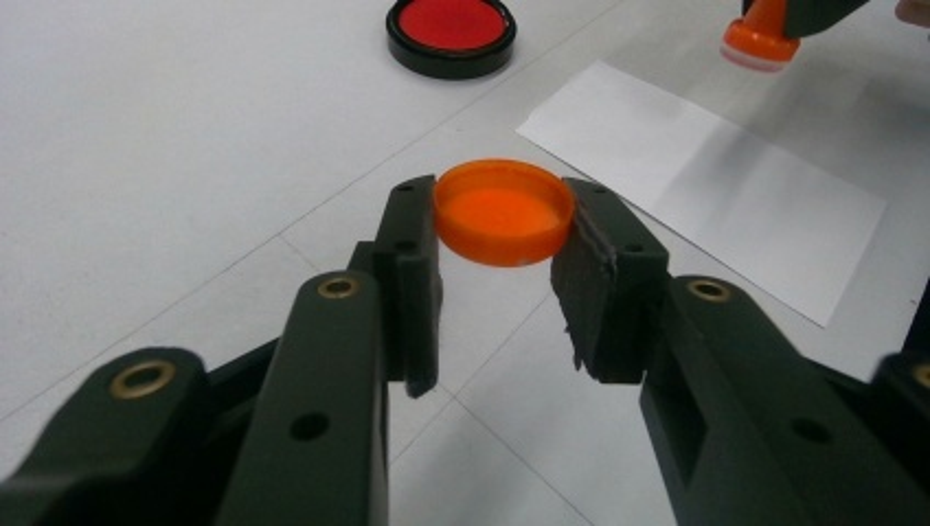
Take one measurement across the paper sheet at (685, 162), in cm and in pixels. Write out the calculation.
Physical size ≈ 15.2 cm
Opposite edges: (561, 88), (855, 264)
Apparent size = √((855 − 561)² + (264 − 88)²) = 343 px
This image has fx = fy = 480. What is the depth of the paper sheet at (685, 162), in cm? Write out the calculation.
Distance = focal length × physical size / apparent size = 480 × 15.2 / 343 = 21.3 cm
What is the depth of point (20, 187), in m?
0.186
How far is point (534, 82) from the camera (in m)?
0.247
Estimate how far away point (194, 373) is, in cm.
6.0
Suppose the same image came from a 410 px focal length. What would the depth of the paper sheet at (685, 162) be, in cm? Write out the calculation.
Distance = focal length × physical size / apparent size = 410 × 15.2 / 343 = 18.2 cm
